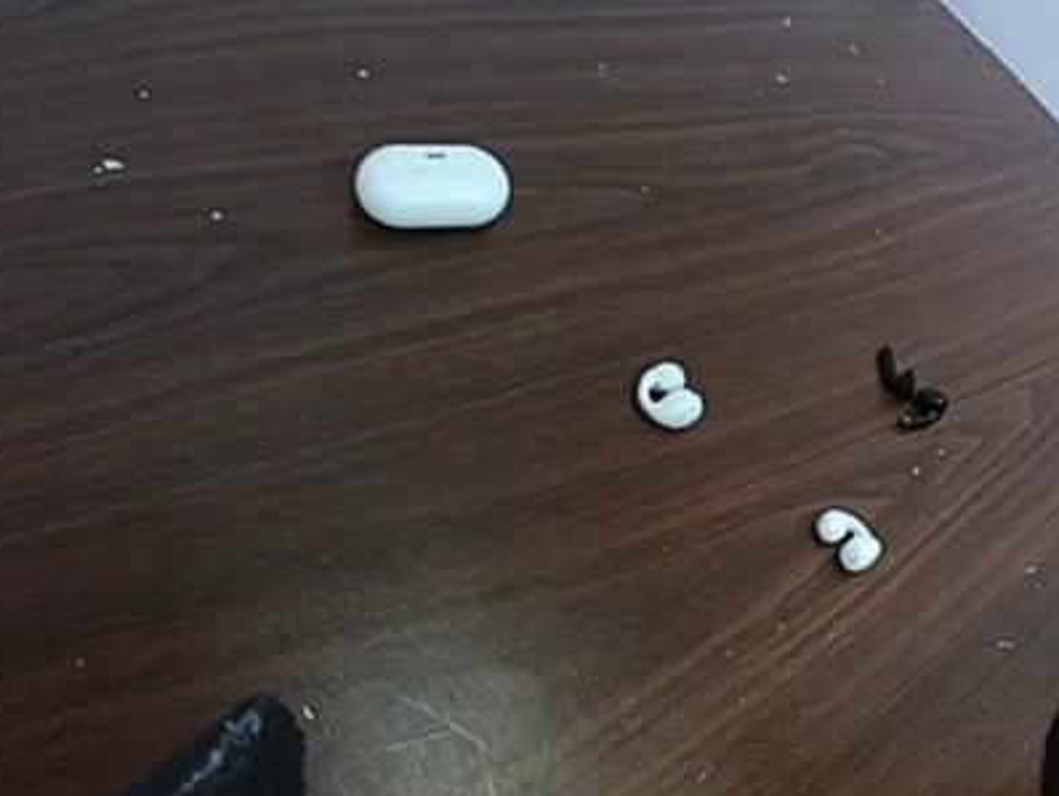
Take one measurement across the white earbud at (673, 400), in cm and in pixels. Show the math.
Actual size ≈ 2.9 cm
Edge pixels: (644, 372), (695, 422)
Size in the image = sqrt((695 - 644)^2 + (422 - 372)^2) = 71 px
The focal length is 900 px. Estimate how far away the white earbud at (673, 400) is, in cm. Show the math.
Distance = focal length * actual size / size in the image = 900 * 2.9 / 71 = 36.8 cm
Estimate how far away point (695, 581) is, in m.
0.32
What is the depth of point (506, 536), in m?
0.30
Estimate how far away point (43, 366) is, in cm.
26.2
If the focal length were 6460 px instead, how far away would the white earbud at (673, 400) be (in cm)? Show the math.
Distance = focal length * actual size / size in the image = 6460 * 2.9 / 71 = 263.9 cm
